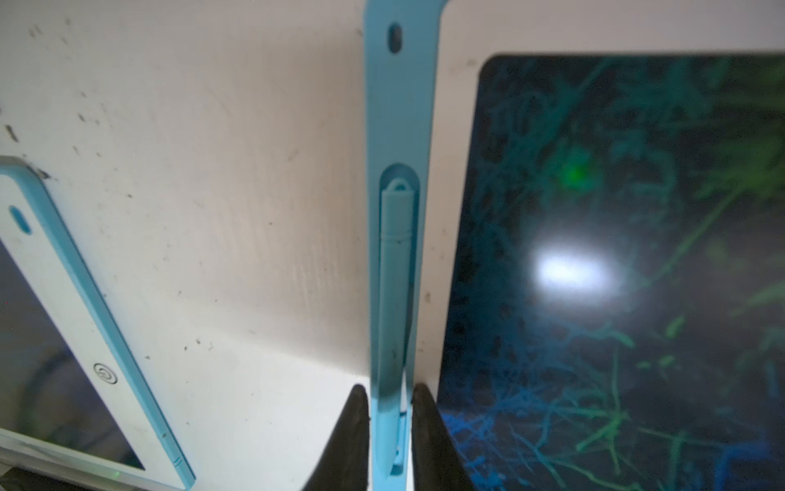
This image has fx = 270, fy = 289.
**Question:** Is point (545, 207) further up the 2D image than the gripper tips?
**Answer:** Yes.

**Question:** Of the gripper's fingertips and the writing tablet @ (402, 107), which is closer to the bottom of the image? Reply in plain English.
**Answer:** The gripper's fingertips are closer to the bottom edge than the writing tablet @ (402, 107).

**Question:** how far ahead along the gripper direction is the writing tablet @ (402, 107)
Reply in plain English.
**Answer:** Along the gripper's pointing direction, the writing tablet @ (402, 107) lies ahead of the fingertips by 0.7 cm.

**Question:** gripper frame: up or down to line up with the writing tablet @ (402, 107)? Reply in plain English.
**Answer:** For pointing at the writing tablet @ (402, 107), the required vertical shift in gripper coordinates is up.

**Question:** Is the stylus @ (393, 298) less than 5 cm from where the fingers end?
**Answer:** Yes.

